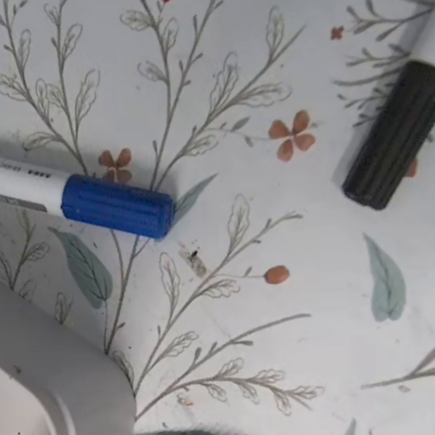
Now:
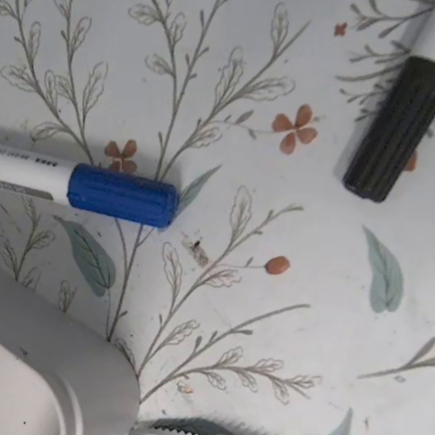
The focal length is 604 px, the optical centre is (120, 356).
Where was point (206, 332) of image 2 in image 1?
[205, 343]
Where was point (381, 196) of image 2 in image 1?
[382, 203]
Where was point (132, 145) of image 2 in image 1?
[126, 154]
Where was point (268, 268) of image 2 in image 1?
[268, 278]
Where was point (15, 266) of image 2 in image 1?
[10, 277]
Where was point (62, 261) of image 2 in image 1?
[57, 273]
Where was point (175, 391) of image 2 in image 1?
[175, 403]
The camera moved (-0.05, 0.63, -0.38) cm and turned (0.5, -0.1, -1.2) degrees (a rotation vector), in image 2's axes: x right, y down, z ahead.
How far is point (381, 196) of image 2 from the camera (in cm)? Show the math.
Match in image 1: (382, 203)
Lens distortion: small, but non-square pixels can throw off triangulation
Depth by eye ~ 18.4 cm
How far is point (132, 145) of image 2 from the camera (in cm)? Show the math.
Match in image 1: (126, 154)
Lens distortion: small, but non-square pixels can throw off triangulation
Depth by eye ~ 22.4 cm
